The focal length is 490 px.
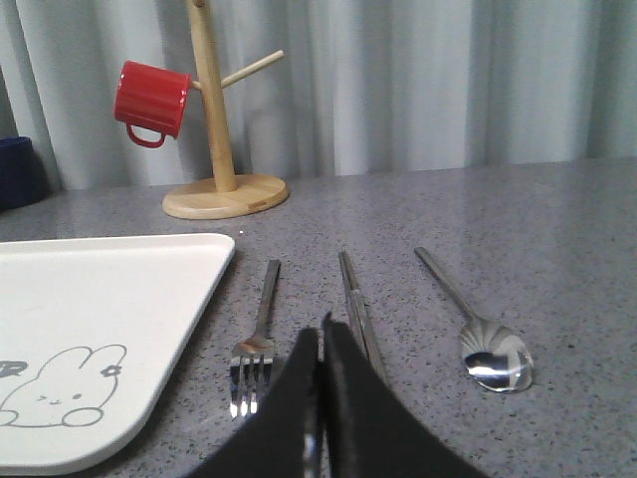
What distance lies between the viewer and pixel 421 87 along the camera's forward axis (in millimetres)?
639

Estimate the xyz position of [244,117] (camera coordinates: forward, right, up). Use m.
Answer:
(0.655, -0.095, 0.147)

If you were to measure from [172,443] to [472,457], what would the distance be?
137 millimetres

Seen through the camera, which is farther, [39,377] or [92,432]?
[39,377]

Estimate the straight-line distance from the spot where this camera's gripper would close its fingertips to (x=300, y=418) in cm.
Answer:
4.2

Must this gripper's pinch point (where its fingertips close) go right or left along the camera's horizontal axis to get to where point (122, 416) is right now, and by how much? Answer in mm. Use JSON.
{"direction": "left", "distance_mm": 101}

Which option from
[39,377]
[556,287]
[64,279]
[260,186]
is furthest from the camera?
[260,186]

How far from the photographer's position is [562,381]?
0.256 metres

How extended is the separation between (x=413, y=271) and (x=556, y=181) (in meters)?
0.290

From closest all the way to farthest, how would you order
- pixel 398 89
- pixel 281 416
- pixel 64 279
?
pixel 281 416 < pixel 64 279 < pixel 398 89

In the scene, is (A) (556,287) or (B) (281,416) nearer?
(B) (281,416)

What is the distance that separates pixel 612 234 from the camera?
16.64 inches

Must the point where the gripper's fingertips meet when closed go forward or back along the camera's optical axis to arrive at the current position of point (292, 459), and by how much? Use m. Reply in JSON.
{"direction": "back", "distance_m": 0.052}

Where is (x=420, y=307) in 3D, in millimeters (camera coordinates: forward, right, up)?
(335, 72, -54)

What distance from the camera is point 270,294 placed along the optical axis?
0.362 m

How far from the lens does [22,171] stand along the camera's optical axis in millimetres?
629

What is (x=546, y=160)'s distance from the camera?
65.6 centimetres

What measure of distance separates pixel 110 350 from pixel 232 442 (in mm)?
270

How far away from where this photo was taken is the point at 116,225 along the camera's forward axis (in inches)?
21.08

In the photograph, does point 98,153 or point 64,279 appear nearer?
point 64,279

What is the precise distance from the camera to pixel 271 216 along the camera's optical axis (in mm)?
529

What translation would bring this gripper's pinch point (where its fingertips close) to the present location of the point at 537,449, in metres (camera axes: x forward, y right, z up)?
(0.100, 0.094, -0.065)

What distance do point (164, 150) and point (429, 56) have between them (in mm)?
374

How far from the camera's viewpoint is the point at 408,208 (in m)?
0.522

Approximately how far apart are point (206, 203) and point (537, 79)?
43.9cm

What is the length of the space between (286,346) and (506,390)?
0.414 feet

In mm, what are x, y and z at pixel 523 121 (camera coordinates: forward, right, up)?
(644, 271, 138)
